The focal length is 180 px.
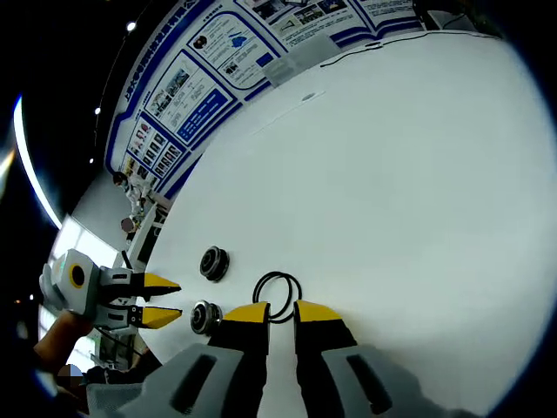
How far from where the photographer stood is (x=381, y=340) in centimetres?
7.9

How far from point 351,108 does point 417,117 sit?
12.2 cm

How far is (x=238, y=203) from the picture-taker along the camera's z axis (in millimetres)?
289

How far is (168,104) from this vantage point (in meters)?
1.871

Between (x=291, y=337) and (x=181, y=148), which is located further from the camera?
(x=181, y=148)

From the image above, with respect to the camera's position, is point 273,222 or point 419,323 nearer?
point 419,323

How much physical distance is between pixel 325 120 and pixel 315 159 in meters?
0.103

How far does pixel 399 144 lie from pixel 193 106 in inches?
103.39

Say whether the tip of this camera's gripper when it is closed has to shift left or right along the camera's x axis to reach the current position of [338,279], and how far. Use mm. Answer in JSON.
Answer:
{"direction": "right", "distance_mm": 37}

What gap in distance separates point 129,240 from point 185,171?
1602mm

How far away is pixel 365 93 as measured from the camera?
0.802ft

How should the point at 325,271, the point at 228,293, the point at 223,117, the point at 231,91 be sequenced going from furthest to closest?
the point at 223,117, the point at 231,91, the point at 228,293, the point at 325,271

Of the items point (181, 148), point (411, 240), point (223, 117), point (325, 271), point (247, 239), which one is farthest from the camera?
point (181, 148)

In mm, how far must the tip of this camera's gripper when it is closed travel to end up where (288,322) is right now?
21

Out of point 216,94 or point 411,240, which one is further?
point 216,94

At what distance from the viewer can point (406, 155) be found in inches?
5.42

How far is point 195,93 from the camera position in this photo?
179.2 centimetres

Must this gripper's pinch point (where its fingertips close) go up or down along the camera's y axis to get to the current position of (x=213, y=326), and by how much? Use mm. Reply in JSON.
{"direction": "down", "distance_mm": 54}

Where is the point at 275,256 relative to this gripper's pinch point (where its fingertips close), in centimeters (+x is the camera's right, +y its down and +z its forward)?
(-1.0, -2.2, 5.0)

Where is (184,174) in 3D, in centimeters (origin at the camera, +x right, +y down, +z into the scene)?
(-178.7, -74.7, 296.9)

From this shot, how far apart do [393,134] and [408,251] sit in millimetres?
132

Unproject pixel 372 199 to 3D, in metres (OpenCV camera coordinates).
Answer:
(0.075, -0.013, 0.140)

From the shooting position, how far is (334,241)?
14.3 cm

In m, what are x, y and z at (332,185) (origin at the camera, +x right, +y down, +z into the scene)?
(0.051, -0.030, 0.180)

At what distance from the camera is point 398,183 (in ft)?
0.429

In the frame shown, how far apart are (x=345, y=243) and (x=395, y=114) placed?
0.587 ft

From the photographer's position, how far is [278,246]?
180 mm
